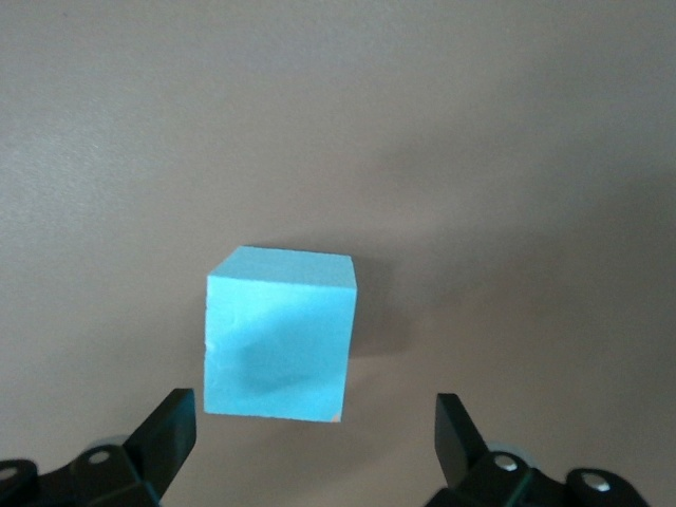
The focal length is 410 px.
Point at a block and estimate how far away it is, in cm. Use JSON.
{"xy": [280, 305], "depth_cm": 16.0}
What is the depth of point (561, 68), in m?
0.202
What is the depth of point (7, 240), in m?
0.202
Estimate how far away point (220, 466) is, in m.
0.242
